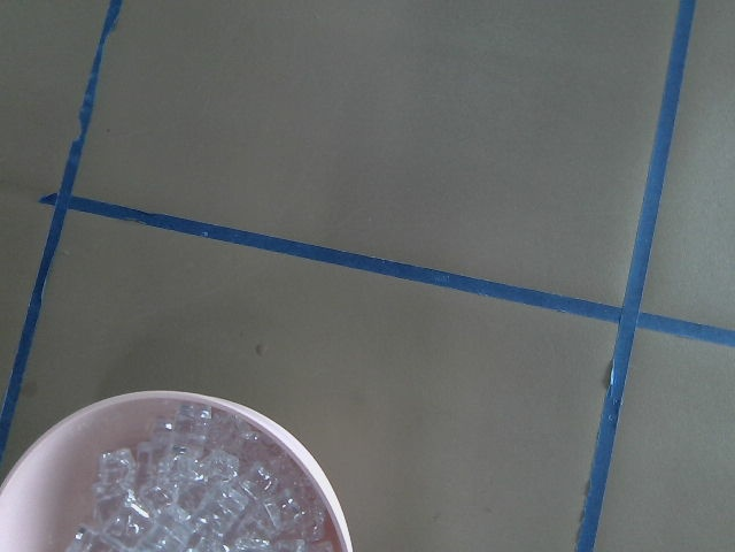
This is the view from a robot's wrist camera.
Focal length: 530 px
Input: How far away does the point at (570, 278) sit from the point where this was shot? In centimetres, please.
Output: Roughly 34.9 cm.
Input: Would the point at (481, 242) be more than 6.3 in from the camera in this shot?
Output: Yes.
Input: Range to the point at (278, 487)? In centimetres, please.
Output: Roughly 31.3 cm.
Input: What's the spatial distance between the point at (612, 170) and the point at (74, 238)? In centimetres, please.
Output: Roughly 38.2 cm.
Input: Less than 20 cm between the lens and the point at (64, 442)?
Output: No.
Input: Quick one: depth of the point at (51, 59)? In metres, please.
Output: Roughly 0.404 m.
